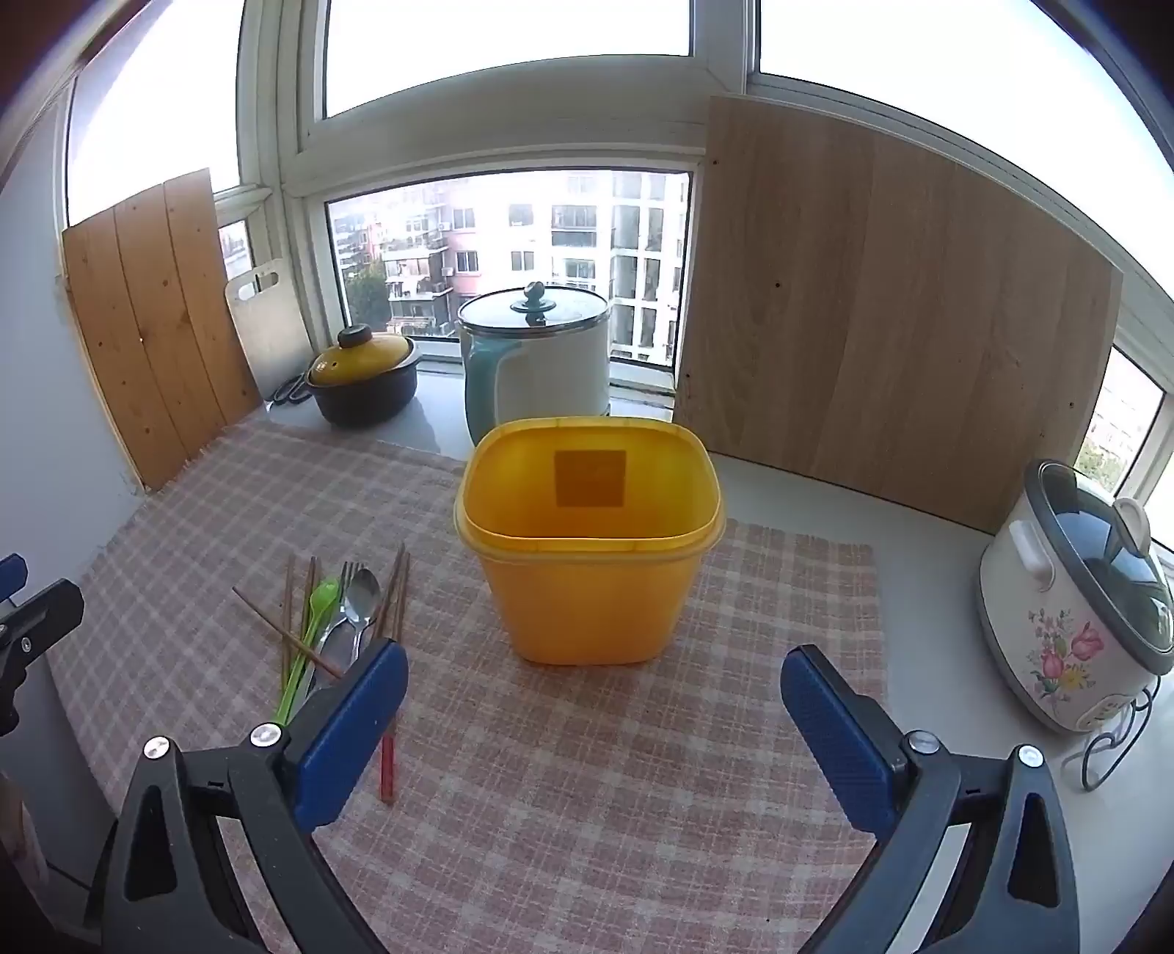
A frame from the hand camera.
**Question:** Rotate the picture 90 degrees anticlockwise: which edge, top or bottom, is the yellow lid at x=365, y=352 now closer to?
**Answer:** bottom

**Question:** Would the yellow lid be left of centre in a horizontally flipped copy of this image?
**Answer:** no

